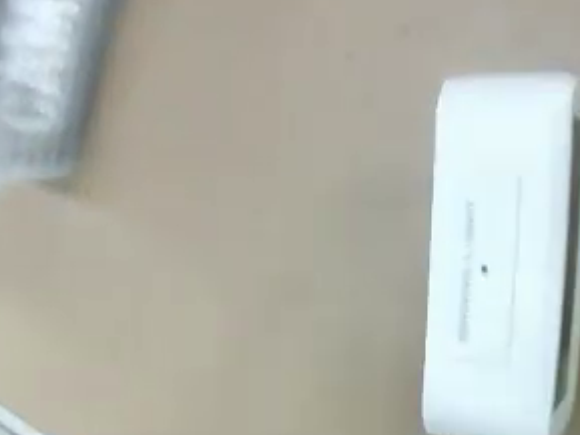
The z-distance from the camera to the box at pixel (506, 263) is 23.4 centimeters.
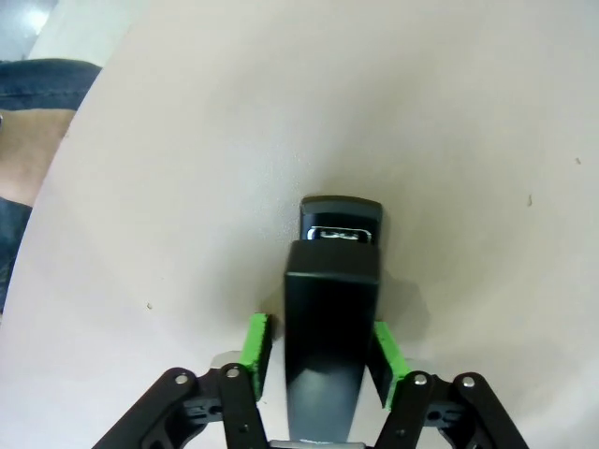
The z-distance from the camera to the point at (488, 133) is 11.9 centimeters.
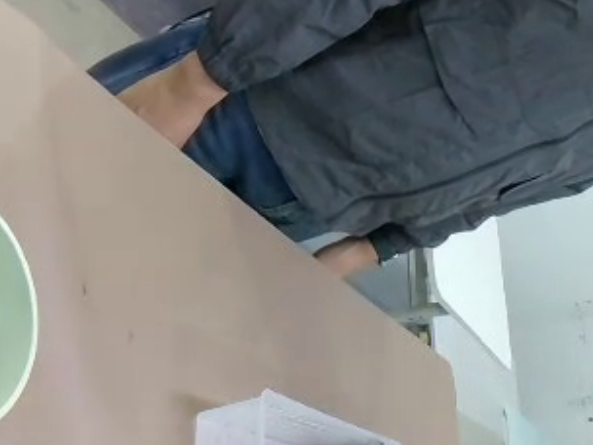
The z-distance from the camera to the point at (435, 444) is 105.4 centimeters.
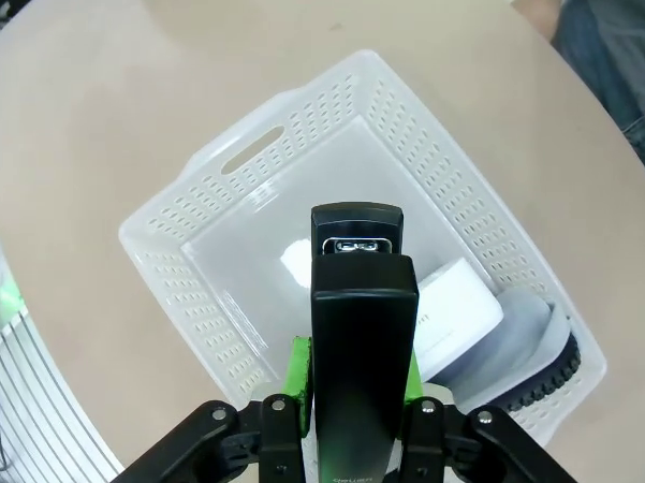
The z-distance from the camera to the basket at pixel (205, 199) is 27.5 centimeters.
